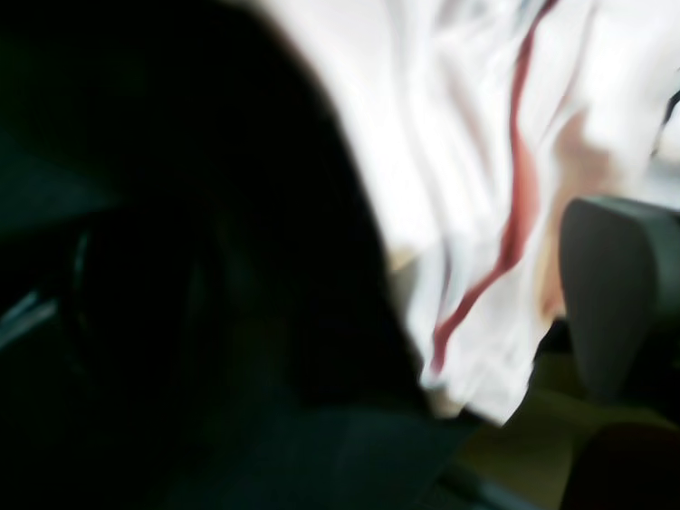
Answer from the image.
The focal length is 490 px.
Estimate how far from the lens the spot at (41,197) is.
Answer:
about 9 cm
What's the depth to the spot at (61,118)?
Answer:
about 9 cm
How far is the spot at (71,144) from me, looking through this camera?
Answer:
about 9 cm
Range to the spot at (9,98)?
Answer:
about 9 cm
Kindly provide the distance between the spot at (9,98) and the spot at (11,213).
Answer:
about 2 cm
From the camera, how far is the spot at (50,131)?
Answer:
about 9 cm
